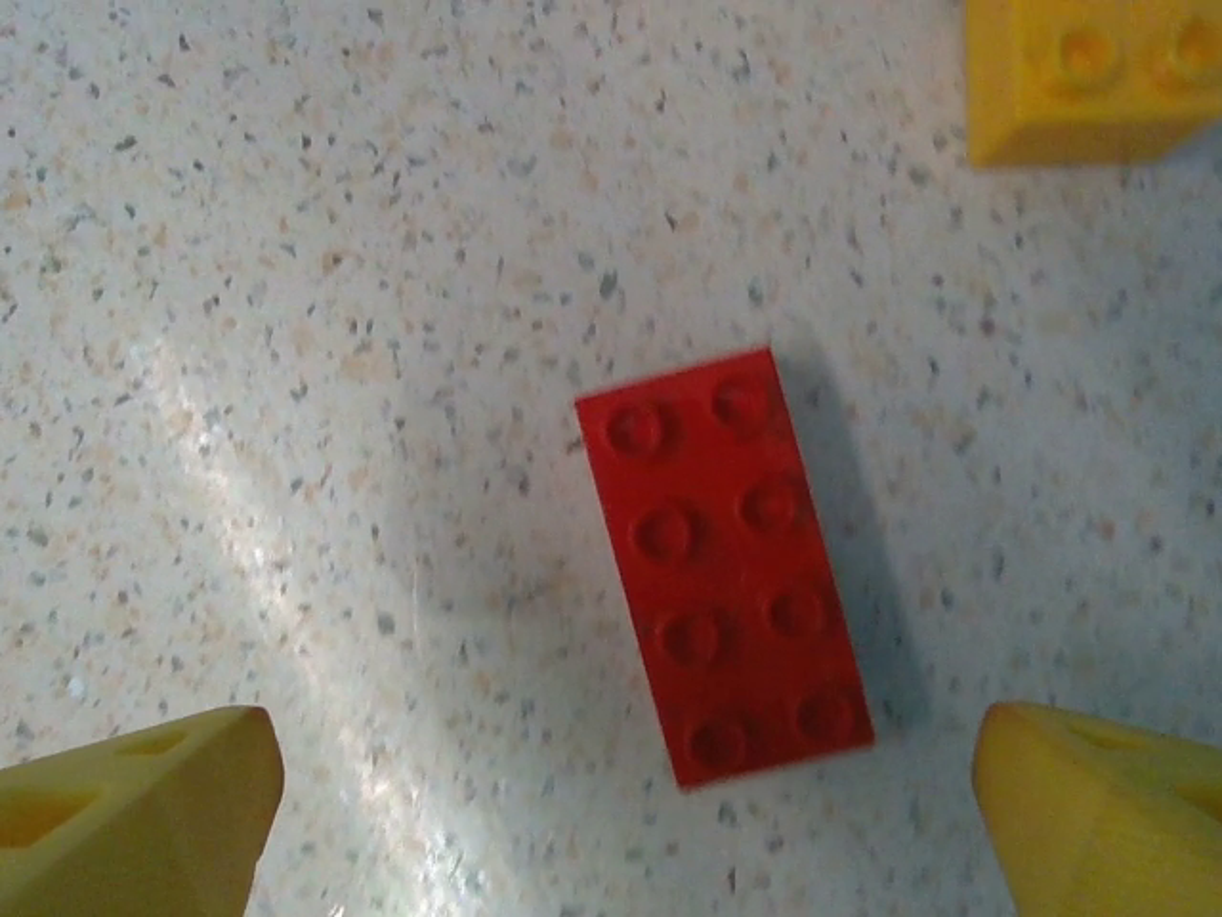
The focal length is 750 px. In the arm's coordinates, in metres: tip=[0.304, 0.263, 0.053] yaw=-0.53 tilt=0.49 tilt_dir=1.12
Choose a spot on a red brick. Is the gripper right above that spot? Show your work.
Red brick: pixel (724, 566)
Going straight down, the gripper lands at: (633, 664)
Gap right in the image: about 0.015 m
Gap up in the image: about 0.020 m
Image right, in the arm's axes = (cos(yaw), sin(yaw)) = (cos(-0.53), sin(-0.53)) = (0.863, -0.506)
Image up, in the arm's axes = (-sin(yaw), cos(yaw)) = (0.506, 0.863)
Move = gap right * image right + gap up * image up = 0.015 * (0.863, -0.506) + 0.020 * (0.506, 0.863) = (0.023, 0.010) m
New position = tip + move = (0.304, 0.263) + (0.023, 0.010) = (0.327, 0.273) m
Distance to move = sqrt(0.023^2 + 0.010^2) = 0.025 m
Lined up (within 0.02 m)? 0.025 >= 0.02, so no
